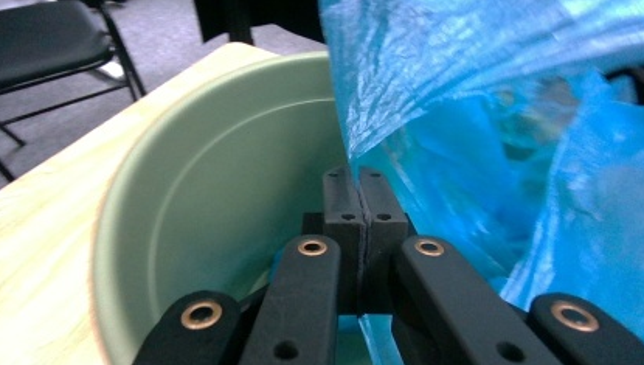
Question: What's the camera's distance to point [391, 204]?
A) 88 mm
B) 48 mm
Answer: A) 88 mm

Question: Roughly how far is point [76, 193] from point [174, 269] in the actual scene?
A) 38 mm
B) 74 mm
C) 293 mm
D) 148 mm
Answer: C) 293 mm

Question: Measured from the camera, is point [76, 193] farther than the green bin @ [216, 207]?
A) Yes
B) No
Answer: A) Yes

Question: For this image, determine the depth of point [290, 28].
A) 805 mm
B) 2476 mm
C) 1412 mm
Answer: C) 1412 mm

